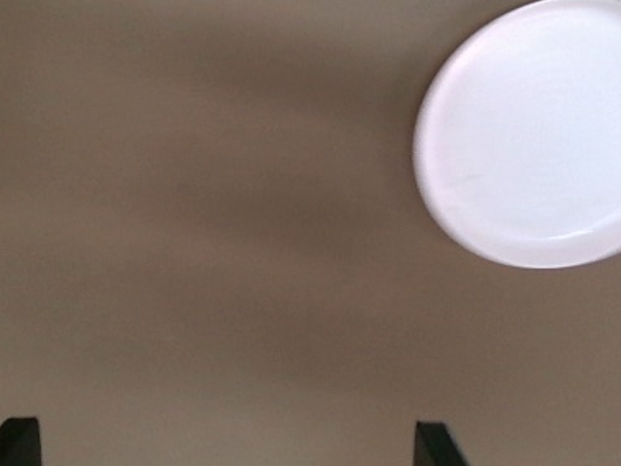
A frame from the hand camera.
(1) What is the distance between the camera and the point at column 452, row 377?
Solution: 519 mm
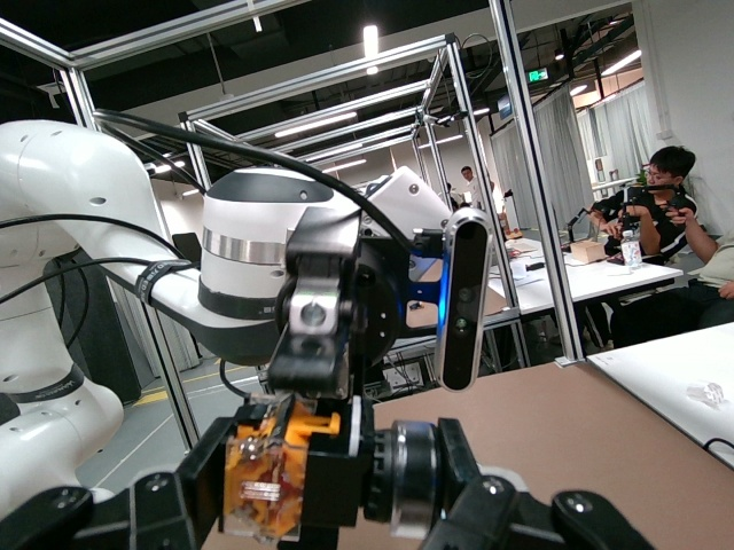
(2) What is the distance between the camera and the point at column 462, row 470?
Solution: 120 mm
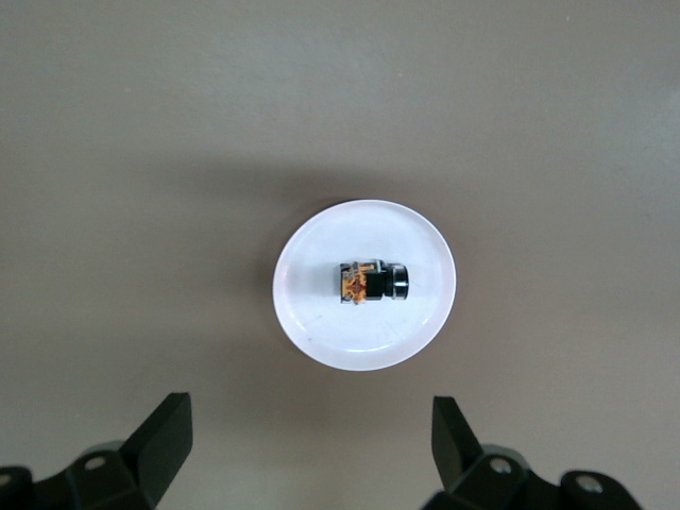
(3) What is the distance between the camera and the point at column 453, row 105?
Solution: 383 mm
